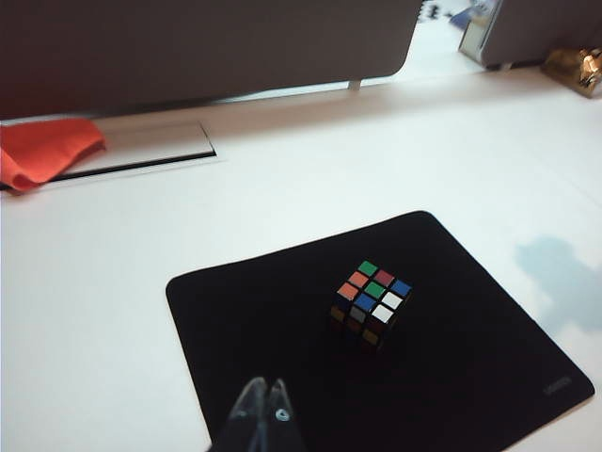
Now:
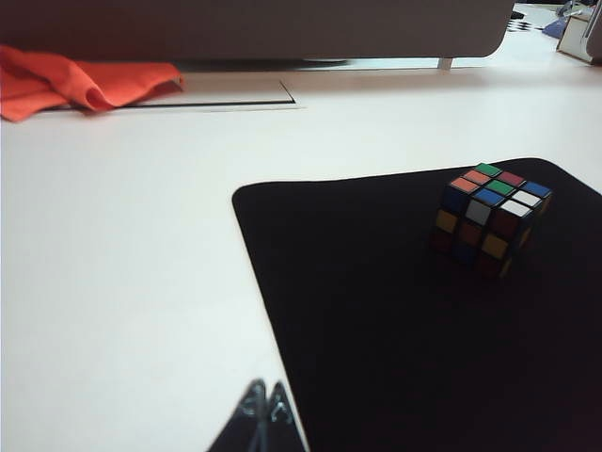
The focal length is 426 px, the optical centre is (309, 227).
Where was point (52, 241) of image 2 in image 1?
[16, 363]
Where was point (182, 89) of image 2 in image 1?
[106, 149]
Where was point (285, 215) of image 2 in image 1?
[212, 306]
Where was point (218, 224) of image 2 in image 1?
[156, 323]
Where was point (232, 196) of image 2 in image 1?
[166, 288]
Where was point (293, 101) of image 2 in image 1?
[214, 151]
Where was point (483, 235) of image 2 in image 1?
[363, 329]
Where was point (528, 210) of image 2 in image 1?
[391, 314]
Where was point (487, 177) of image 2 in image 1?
[366, 278]
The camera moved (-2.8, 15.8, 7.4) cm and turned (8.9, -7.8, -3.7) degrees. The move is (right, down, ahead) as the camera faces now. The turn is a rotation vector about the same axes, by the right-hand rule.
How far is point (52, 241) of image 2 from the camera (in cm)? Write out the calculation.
Same point in image 1: (16, 363)
Lens distortion: small
With the camera's turn undone = (16, 363) rotated by (-8.9, 7.8, 3.7) degrees = (71, 408)
Disparity in y = 408 - 241 = 167 px
Pixels from centre = 408 - 227 = 181 px
Depth = (focal length * move down - pixels from centre * move ahead) / disparity = (426 * 15.8 - 181 * 7.4) / 167 = (6730.8 - 1339.4) / 167 = 5391.4 / 167 = 32.3 cm
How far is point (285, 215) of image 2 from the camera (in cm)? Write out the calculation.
Same point in image 1: (212, 306)
Lens distortion: small
With the camera's turn undone = (212, 306) rotated by (-8.9, 7.8, 3.7) degrees = (262, 370)
Disparity in y = 370 - 215 = 155 px
Pixels from centre = 370 - 227 = 143 px
Depth = (focal length * move down - pixels from centre * move ahead) / disparity = (426 * 15.8 - 143 * 7.4) / 155 = (6730.8 - 1058.2) / 155 = 5672.6 / 155 = 36.6 cm
